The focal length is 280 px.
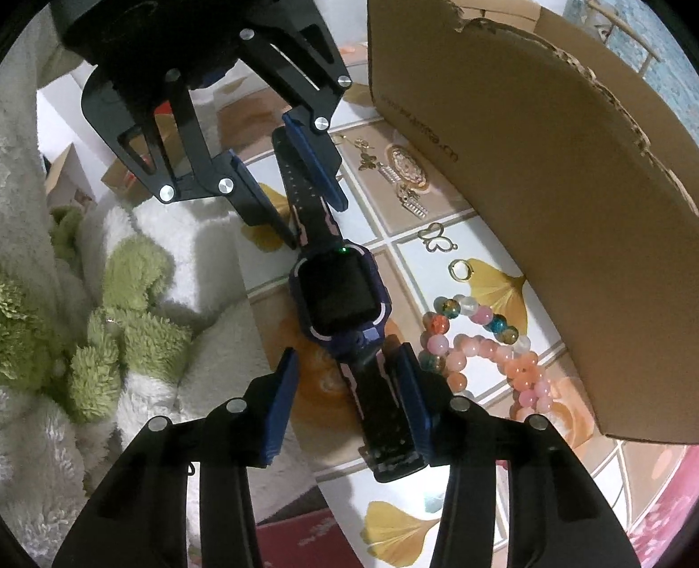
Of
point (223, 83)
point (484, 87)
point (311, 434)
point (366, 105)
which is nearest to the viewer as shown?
point (484, 87)

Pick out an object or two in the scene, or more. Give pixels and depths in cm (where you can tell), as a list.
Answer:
- dark blue smartwatch (340, 295): 12.1 cm
- butterfly charm (436, 241): 14.3 cm
- gold ring (459, 271)
- cardboard box (528, 192): 10.1 cm

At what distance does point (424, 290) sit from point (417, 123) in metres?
0.10

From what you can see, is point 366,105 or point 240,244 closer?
point 240,244

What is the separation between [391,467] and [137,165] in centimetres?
16.1

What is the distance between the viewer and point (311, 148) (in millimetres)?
118

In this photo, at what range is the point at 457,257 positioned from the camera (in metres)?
0.14

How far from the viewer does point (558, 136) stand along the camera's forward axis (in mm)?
69

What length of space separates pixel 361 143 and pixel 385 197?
1.90 inches

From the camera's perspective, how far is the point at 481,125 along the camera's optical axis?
0.337 ft

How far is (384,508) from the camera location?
0.328 feet

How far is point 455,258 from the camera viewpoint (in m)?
0.14

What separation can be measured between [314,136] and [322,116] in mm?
11

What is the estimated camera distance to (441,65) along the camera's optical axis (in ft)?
0.32

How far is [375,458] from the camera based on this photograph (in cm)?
9.7

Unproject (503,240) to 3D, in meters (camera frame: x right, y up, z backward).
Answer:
(0.087, 0.025, -0.138)

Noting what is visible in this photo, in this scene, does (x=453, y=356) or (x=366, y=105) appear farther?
(x=366, y=105)

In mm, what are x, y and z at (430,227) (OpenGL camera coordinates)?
(45, 31, -146)
